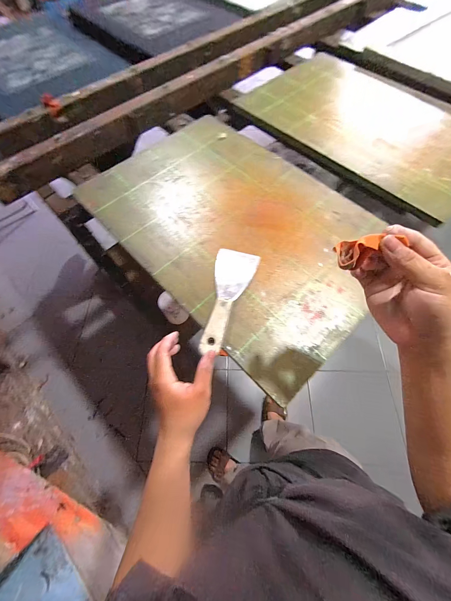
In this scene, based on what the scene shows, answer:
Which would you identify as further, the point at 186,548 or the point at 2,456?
the point at 2,456

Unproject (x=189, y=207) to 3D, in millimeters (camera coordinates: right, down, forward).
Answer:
(-73, -188, 502)

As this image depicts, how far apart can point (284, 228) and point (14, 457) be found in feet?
4.10

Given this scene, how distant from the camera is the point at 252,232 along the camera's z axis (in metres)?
0.48

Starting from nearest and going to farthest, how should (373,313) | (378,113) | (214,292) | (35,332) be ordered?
(373,313) < (214,292) < (378,113) < (35,332)

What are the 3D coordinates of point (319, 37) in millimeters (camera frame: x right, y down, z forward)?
(305, -856, 810)

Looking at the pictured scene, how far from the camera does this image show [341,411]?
587 mm

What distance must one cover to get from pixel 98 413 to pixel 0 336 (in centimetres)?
60.8

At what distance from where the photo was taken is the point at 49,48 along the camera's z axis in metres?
0.79

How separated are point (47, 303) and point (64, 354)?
0.36 metres

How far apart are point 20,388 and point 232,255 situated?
4.281 feet

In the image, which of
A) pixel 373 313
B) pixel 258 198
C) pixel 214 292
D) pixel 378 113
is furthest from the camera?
pixel 378 113

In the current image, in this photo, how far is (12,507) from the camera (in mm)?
681

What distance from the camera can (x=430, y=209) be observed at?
0.50 meters

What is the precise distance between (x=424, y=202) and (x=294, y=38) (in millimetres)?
712

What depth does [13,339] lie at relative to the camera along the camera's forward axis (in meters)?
1.26

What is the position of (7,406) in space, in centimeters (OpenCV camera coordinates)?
(-97.6, 47.4, 111.5)

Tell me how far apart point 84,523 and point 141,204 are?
106.4 cm

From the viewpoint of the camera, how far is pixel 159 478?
26.7cm

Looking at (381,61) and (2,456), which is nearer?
(381,61)

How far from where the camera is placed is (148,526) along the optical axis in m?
0.26

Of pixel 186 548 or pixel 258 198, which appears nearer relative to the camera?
pixel 186 548

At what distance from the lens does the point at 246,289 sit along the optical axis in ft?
1.38
